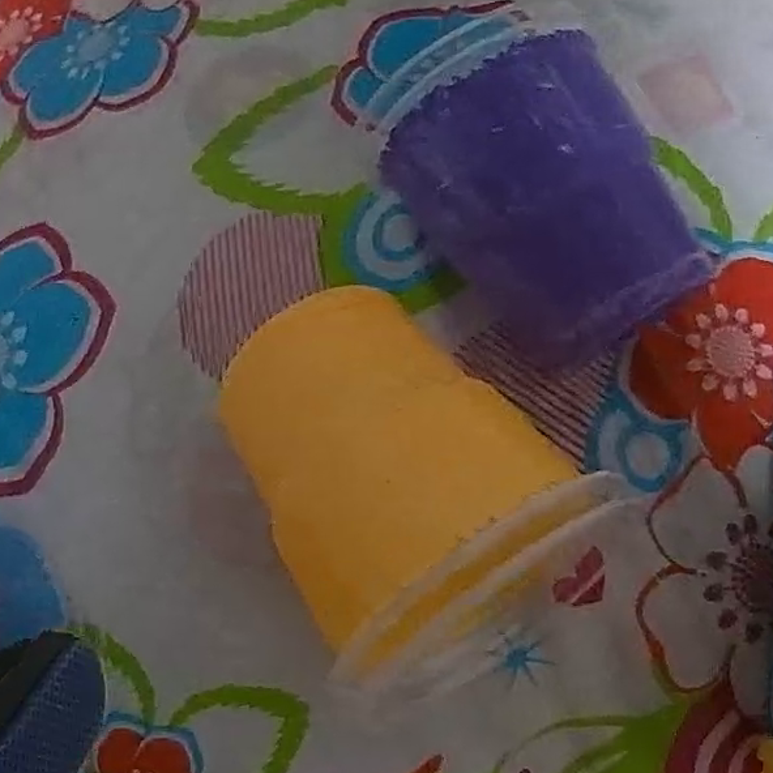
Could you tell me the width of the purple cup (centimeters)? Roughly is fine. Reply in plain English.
6 cm, roughly.

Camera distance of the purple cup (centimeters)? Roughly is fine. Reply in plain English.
I'd say 18 cm.

